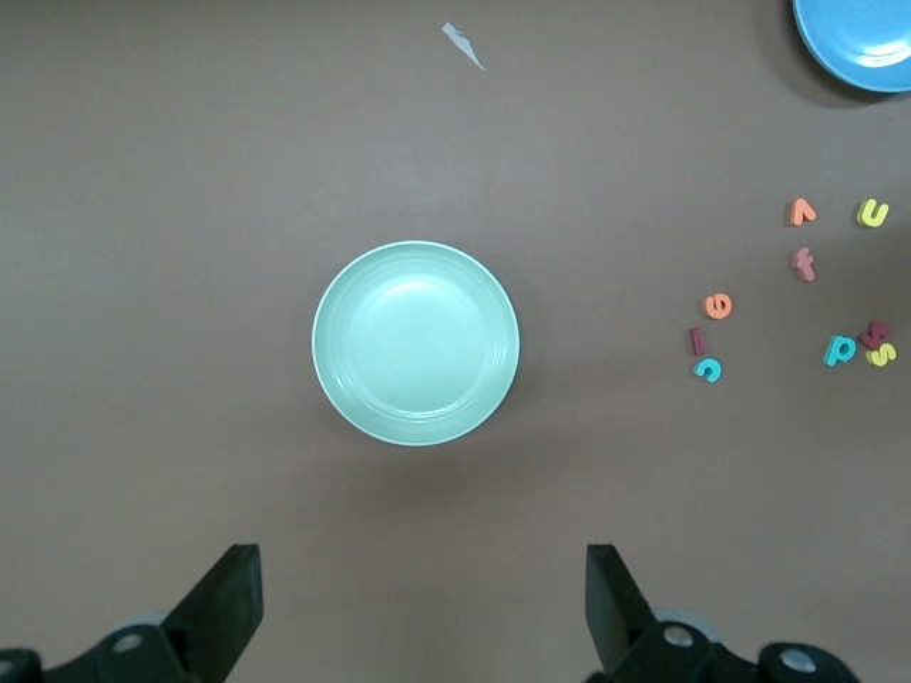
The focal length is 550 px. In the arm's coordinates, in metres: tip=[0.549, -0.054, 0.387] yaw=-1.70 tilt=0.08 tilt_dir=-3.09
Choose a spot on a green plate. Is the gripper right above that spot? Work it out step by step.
Green plate: at (416, 343)
Spot straight below the gripper: (444, 346)
Gap right in the picture ≈ -0.027 m
Gap up in the picture ≈ 0.004 m
Picture right, in the arm's axes = (cos(yaw), sin(yaw)) = (cos(-1.70), sin(-1.70)) = (-0.129, -0.992)
Picture up, in the arm's axes = (-sin(yaw), cos(yaw)) = (0.992, -0.129)
Move = gap right × picture right + gap up × picture up = -0.027 × (-0.129, -0.992) + 0.004 × (0.992, -0.129) = (0.007, 0.026) m
New position = tip + move = (0.549, -0.054) + (0.007, 0.026) = (0.556, -0.028) m
Length of the move = √(0.007² + 0.026²) = 0.027 m
Lined up (within 0.02 m)? 0.027 ≥ 0.02, so no
